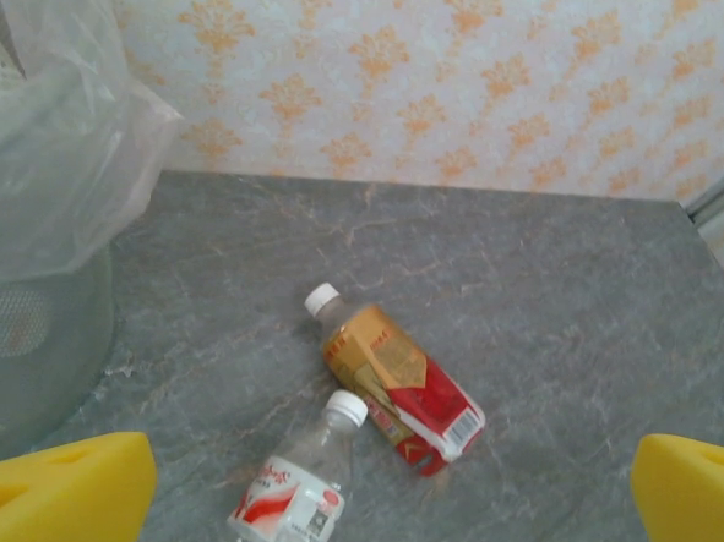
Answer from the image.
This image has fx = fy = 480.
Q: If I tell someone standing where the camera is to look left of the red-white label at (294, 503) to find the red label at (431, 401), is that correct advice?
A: No.
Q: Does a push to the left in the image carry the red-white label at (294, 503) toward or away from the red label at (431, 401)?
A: Away from.
